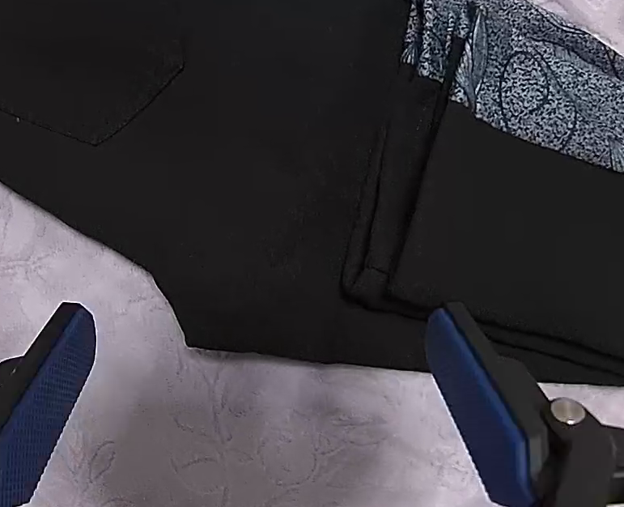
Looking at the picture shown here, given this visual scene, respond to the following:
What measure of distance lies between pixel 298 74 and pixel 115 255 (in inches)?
4.72

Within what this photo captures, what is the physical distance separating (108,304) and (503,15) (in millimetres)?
247

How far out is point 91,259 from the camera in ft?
0.73

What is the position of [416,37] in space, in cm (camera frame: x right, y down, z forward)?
(5.1, -9.9, 21.6)

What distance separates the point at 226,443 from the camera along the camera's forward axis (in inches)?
8.80

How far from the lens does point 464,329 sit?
0.11 metres

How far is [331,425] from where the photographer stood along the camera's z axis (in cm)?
22.7

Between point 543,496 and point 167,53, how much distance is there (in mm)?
218

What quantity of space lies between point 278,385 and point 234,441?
0.04 meters

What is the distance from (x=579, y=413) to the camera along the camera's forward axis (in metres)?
0.08

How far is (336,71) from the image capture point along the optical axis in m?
0.21

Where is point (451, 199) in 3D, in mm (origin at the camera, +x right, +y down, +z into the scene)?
(58, -21, 201)

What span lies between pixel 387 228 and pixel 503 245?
0.172 ft

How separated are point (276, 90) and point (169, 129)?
51 millimetres

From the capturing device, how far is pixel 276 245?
21.1 centimetres

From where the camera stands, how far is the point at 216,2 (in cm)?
20.7

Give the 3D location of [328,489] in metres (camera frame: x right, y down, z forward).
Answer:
(0.010, 0.116, 0.226)

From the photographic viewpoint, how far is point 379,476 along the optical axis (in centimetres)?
22.8
